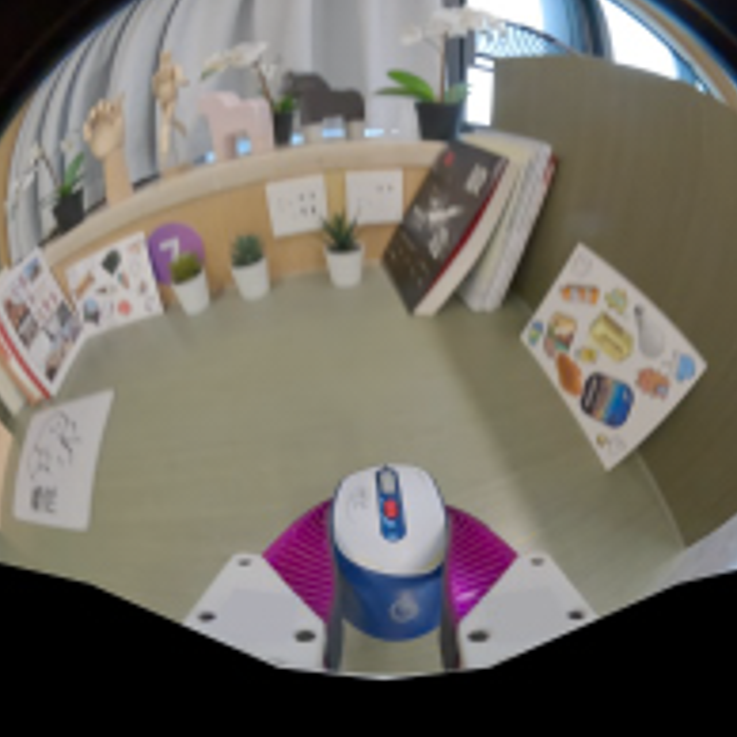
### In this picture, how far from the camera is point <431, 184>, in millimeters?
Depth: 440 mm.

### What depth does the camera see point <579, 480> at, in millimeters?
I'd estimate 254 mm.

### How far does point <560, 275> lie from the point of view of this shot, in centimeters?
34.0 cm, roughly.

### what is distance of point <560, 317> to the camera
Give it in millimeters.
I'd estimate 339 mm.

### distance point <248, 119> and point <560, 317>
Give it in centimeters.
The distance is about 54.0 cm.

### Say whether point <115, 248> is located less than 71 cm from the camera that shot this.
yes

